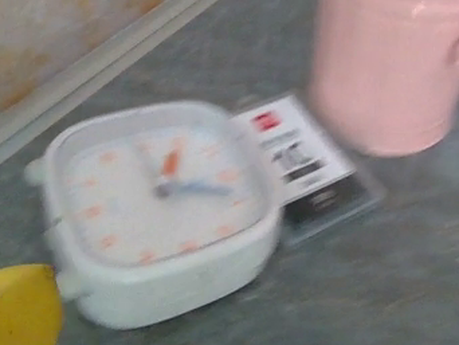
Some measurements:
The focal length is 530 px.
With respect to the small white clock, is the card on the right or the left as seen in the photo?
Right.

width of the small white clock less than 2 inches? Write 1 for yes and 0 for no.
0

